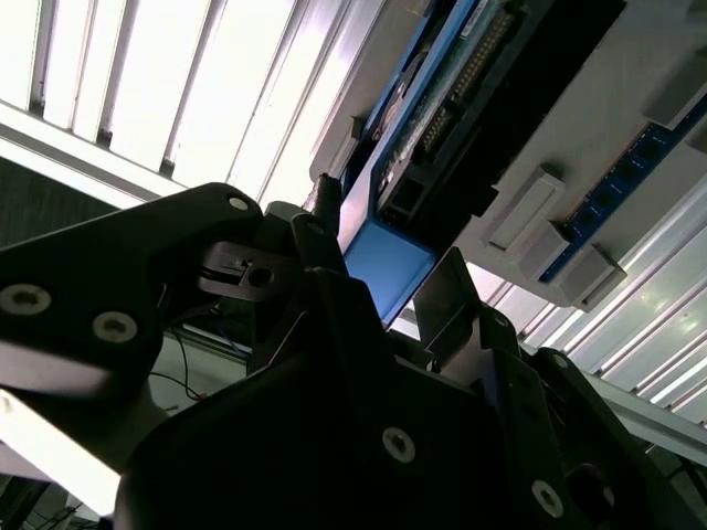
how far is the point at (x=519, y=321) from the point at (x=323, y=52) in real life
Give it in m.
Approximately 0.226 m.

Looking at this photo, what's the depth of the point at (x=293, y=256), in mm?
About 106 mm.

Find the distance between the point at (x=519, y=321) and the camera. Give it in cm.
It's roughly 31.9 cm from the lens.

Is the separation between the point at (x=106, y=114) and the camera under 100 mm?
nope

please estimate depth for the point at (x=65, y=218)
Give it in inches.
44.4 in or so.

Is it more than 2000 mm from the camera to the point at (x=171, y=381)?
nope

